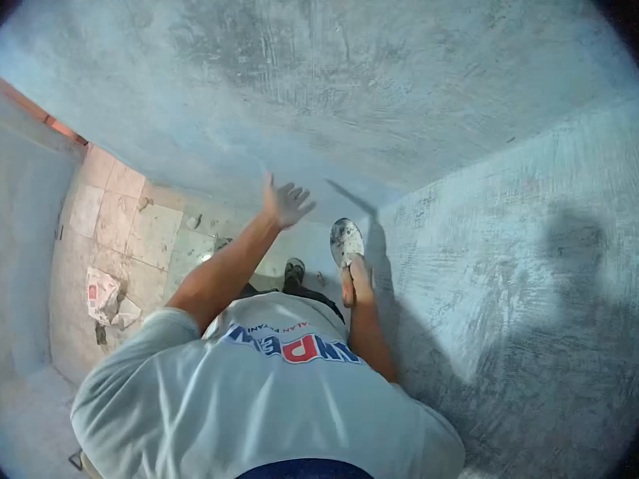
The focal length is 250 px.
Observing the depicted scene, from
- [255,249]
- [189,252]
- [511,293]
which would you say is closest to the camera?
[511,293]

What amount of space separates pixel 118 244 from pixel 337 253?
1.425 metres

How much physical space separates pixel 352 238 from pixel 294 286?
2.535 ft

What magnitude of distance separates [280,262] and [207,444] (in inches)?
50.28

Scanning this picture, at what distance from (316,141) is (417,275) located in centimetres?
38.2

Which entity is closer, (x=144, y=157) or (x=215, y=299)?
(x=215, y=299)

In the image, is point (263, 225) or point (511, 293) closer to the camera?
point (511, 293)

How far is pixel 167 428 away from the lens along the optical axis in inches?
4.72

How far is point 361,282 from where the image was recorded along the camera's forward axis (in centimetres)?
56.8

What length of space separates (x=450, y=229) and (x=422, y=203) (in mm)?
156

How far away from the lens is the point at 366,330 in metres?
0.514

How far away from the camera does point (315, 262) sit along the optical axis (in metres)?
1.412

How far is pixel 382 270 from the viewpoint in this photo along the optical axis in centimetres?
74.8

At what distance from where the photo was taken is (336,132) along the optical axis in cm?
47.2

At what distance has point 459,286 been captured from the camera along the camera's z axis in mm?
380

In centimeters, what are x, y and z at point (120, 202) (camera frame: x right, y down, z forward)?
(-129.5, -26.1, 120.2)

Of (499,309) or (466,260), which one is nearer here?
(499,309)

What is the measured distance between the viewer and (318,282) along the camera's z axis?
4.506 ft

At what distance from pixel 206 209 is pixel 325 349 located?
1296 mm

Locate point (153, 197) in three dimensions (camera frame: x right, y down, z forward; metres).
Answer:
(-1.045, -0.277, 1.281)

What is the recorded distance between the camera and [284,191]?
0.554 m

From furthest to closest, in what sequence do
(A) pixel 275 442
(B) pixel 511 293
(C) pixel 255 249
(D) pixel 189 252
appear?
(D) pixel 189 252 → (C) pixel 255 249 → (B) pixel 511 293 → (A) pixel 275 442

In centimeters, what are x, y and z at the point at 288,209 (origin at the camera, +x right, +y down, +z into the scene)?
(-7.0, -6.6, 54.4)
